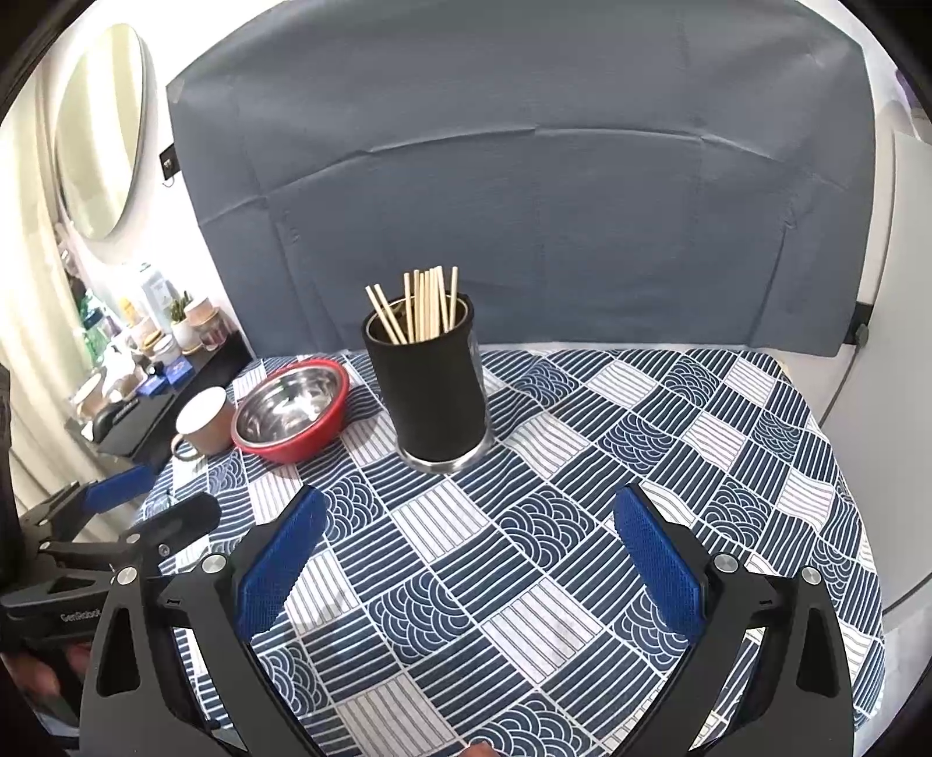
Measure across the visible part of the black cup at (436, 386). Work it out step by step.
Actual size: about 9.8 cm
Edges: (383, 397), (480, 379)
Apparent size = sqrt((480 - 383)^2 + (397 - 379)^2) = 99 px
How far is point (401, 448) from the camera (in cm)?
41.5
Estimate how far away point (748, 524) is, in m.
0.260
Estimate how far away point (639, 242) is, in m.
0.399
